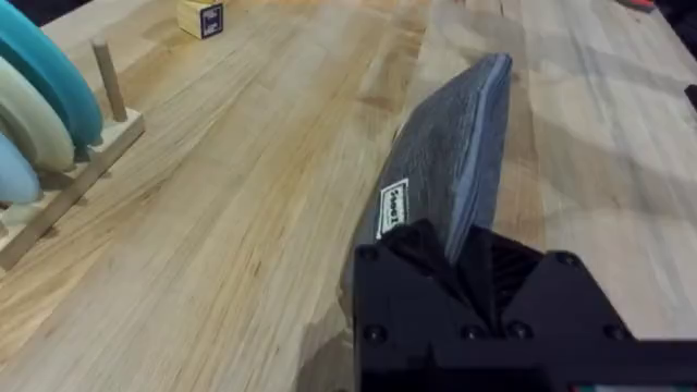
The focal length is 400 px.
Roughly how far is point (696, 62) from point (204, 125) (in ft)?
2.599

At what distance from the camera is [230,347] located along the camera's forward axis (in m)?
0.205

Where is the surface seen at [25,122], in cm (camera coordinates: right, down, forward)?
(-14.5, -3.5, 18.0)

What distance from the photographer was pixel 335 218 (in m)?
0.276

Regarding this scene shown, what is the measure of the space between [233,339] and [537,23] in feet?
2.083

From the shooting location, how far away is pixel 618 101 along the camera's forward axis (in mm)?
496

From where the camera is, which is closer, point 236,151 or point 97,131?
point 97,131

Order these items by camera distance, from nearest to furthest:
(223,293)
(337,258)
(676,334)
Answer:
(223,293)
(337,258)
(676,334)

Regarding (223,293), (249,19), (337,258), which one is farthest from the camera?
(249,19)

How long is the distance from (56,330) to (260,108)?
21.1 cm

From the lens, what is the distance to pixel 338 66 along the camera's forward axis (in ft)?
1.322

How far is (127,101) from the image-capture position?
0.998 feet

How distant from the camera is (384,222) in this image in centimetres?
21.1

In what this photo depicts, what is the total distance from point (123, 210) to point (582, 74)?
0.558 meters

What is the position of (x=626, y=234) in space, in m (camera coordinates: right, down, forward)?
(0.237, 0.029, 0.334)

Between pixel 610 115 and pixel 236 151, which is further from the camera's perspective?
pixel 610 115

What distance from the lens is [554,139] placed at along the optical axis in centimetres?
40.4

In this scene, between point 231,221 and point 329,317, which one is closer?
point 329,317

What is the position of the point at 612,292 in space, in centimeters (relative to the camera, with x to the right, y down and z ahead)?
(19.5, 6.7, 28.9)

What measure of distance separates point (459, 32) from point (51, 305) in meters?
0.517

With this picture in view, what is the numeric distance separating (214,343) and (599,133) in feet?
1.446

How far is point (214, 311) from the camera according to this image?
215 mm

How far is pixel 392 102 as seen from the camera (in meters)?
0.382
